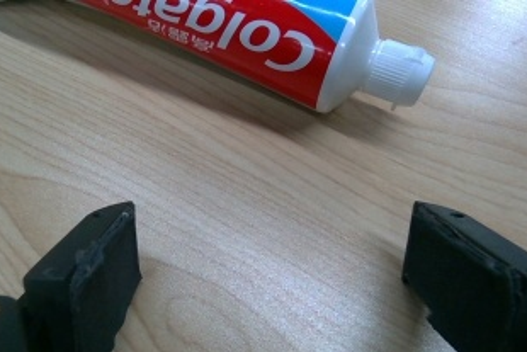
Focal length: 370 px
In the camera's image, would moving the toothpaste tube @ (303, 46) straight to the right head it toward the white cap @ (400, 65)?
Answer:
yes
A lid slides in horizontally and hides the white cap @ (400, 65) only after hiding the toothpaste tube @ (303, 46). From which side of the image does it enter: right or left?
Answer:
left
